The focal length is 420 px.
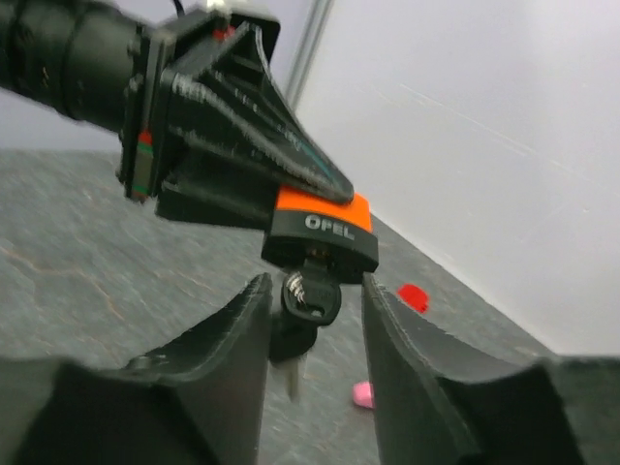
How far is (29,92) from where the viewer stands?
193 millimetres

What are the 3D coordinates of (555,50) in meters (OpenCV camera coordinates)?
(0.349, -0.258, 0.580)

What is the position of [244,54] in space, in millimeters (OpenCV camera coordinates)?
(-33, -91, 214)

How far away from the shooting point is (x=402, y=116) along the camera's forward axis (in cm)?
75.7

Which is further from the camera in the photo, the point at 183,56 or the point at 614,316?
the point at 614,316

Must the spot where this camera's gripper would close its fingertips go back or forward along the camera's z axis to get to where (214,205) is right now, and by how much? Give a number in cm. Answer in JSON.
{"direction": "forward", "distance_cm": 3.7}

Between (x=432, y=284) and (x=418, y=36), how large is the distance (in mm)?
425

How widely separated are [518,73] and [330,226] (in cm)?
59.5

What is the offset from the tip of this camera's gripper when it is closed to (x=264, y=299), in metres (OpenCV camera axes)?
(-0.016, 0.002, -0.027)

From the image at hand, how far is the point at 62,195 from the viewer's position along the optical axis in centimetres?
52.5

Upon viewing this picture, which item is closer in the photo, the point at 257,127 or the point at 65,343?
the point at 257,127

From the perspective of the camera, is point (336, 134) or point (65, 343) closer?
point (65, 343)

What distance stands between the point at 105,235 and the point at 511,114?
59.3 centimetres

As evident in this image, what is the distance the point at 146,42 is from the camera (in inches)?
6.06

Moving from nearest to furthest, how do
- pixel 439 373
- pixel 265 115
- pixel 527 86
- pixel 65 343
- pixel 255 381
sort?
pixel 439 373 < pixel 255 381 < pixel 265 115 < pixel 65 343 < pixel 527 86

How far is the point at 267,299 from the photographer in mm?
127

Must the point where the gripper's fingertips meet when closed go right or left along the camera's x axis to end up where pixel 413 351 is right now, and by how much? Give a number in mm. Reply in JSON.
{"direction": "right", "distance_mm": 17}

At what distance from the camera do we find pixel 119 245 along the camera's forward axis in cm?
48.2

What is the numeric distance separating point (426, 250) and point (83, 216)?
543 mm

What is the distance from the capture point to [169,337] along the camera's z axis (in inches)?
15.51

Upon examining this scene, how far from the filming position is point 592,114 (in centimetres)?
56.0

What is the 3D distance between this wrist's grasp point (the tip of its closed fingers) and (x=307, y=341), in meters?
0.023

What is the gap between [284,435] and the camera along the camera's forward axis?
34.7 cm

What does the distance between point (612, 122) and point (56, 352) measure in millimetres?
689

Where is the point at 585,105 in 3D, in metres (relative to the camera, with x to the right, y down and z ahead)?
(0.381, -0.176, 0.563)

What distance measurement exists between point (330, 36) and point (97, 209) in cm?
57.8

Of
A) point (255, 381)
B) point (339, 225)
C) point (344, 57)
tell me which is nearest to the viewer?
point (255, 381)
